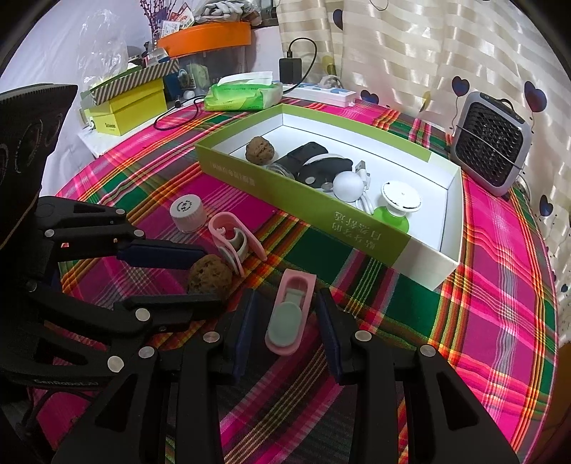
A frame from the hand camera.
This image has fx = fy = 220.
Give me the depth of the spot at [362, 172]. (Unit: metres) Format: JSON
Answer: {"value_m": 0.181}
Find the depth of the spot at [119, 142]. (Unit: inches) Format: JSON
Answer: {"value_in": 12.6}
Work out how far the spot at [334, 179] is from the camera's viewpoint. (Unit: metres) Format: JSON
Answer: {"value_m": 0.173}
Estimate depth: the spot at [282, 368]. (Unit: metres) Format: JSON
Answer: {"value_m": 0.103}
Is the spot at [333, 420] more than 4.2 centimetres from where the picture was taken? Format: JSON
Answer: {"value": true}
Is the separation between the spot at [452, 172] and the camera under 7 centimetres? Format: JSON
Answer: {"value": false}
